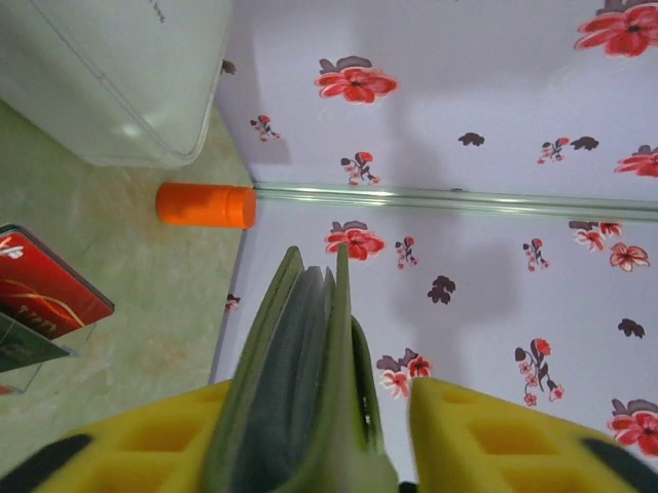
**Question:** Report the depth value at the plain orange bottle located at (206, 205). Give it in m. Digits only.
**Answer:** 0.477

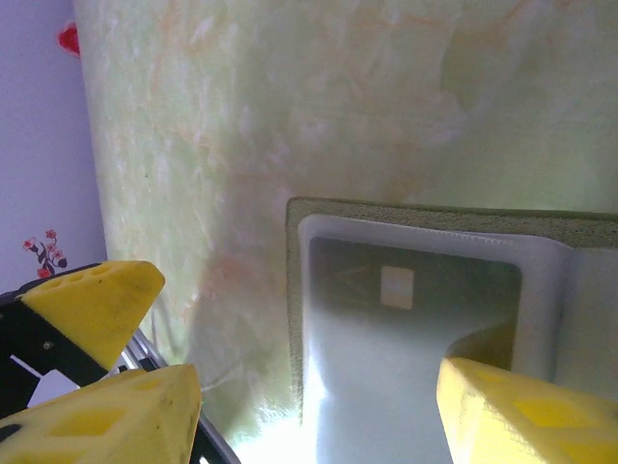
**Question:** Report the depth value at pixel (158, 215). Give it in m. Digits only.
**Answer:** 0.300

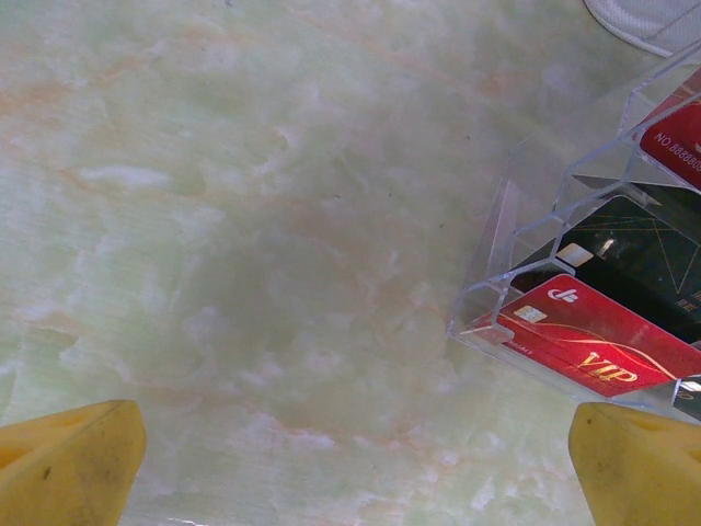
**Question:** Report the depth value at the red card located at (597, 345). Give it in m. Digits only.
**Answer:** 0.180

